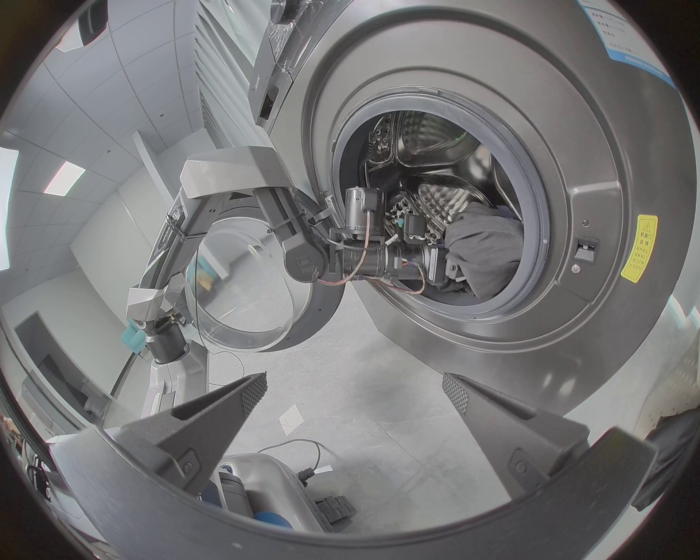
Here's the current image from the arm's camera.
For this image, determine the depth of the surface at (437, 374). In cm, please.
49.6
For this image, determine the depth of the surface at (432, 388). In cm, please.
47.2
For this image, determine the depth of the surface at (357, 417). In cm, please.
49.6
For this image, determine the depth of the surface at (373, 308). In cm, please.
57.4
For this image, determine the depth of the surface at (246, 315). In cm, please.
44.5
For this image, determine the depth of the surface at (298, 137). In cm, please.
28.0
